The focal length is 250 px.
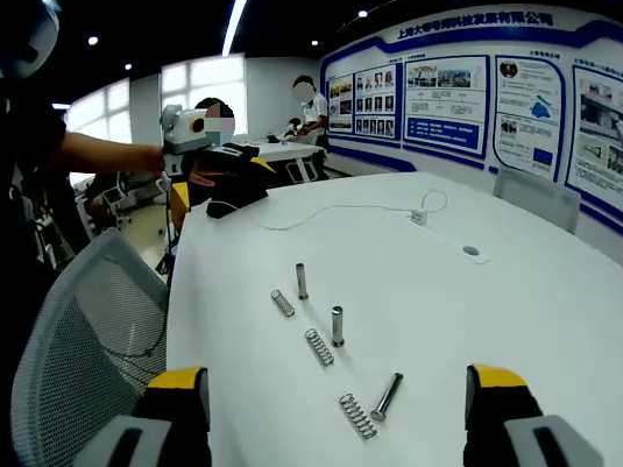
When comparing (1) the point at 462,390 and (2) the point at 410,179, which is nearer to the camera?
(1) the point at 462,390

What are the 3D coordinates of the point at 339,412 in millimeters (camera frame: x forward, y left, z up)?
(194, -23, -175)

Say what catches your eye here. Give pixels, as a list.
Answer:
- mesh chair (90, 328)

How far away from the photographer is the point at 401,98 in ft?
8.516

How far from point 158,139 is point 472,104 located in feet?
15.837

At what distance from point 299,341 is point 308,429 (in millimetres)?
118

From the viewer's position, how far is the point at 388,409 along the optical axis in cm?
19.0

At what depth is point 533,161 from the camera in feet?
4.308

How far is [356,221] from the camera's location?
0.614 metres

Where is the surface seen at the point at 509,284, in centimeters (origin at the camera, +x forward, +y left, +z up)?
(33.7, -36.2, -8.8)

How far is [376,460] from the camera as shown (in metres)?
0.141

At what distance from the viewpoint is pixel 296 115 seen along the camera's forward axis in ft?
14.746

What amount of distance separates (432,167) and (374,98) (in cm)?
142.1

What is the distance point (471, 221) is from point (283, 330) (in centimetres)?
59.5

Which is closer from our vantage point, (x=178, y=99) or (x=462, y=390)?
(x=462, y=390)

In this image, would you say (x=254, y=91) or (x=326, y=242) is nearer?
(x=326, y=242)

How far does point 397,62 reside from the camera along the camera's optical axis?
2.423 meters

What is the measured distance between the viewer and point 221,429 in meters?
0.176
